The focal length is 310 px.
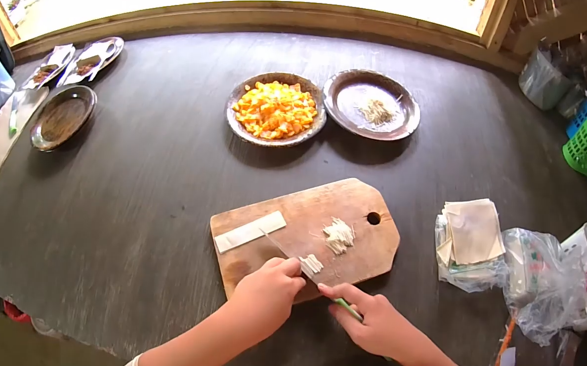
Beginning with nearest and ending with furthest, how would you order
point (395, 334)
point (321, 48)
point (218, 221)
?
point (395, 334) < point (218, 221) < point (321, 48)

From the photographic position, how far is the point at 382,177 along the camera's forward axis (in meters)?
0.509

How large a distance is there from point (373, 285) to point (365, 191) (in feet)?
0.480

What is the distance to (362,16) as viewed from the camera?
0.694 meters

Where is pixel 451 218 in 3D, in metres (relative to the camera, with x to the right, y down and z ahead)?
(0.259, 0.055, 0.449)

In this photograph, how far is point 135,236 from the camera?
1.474ft

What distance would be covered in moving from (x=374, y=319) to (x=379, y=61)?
1.892 ft

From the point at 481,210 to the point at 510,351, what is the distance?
24.9 cm

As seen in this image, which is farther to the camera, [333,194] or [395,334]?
[333,194]

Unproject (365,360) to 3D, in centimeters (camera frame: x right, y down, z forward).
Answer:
(10.4, 24.3, 36.4)

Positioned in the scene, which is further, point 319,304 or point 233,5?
point 233,5

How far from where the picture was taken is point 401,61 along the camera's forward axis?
677mm

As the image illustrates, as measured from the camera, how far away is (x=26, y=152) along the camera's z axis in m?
0.558

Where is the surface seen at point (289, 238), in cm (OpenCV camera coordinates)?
(-0.5, 8.0, 43.4)

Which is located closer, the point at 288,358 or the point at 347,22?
the point at 288,358

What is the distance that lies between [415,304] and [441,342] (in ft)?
0.255

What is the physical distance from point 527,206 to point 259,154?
55.2 centimetres

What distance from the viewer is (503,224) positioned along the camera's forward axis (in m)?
0.460

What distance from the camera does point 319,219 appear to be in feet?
1.473

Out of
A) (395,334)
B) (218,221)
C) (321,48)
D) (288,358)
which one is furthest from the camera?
(321,48)

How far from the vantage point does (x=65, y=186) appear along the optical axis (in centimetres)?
50.3

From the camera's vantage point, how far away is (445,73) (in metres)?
0.670

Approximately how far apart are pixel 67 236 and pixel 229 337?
0.392 metres
